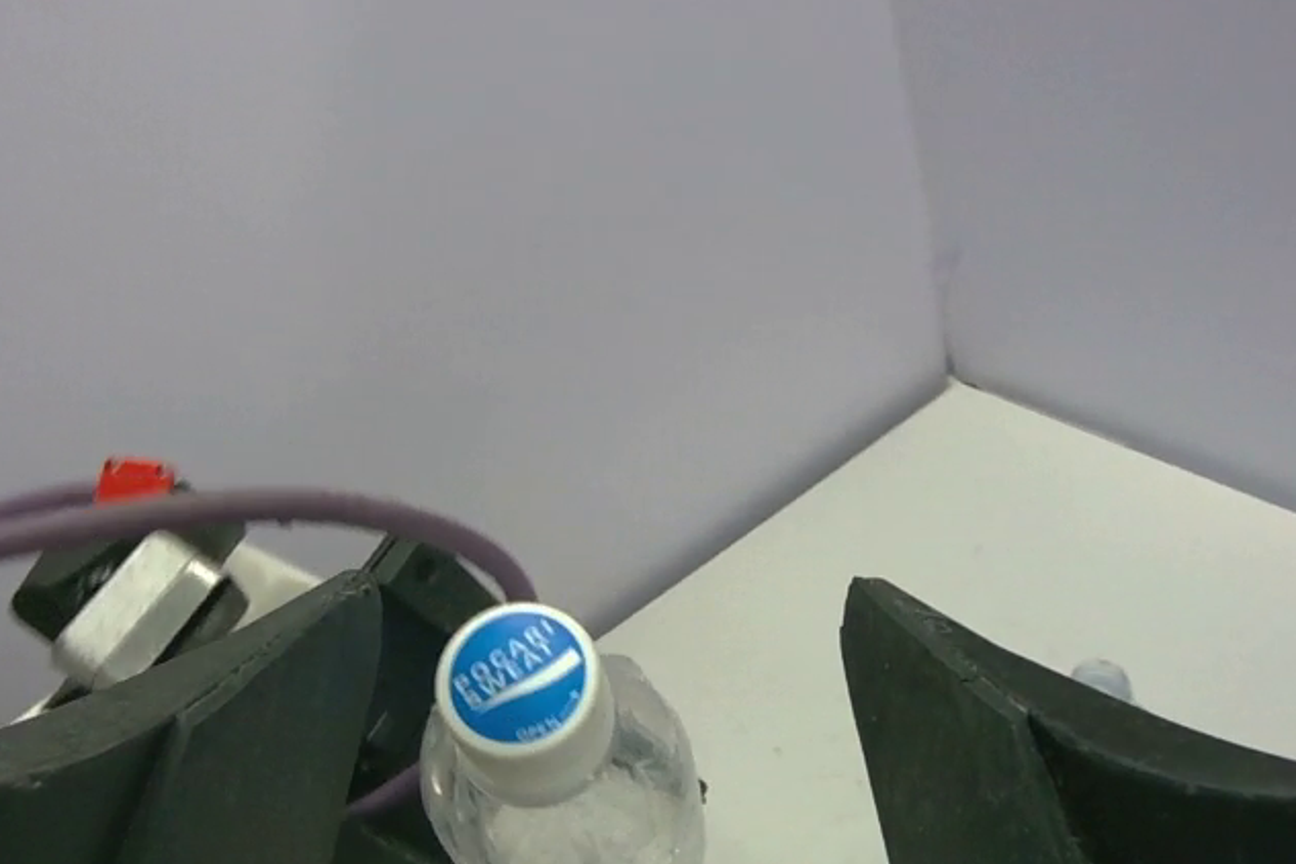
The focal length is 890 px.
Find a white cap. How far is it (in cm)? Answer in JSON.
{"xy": [521, 693], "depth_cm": 15.8}
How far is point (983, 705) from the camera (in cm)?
9.1
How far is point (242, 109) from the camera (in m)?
0.562
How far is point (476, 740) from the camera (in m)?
0.159
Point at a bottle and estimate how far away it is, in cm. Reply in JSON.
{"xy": [564, 805], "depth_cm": 18.0}
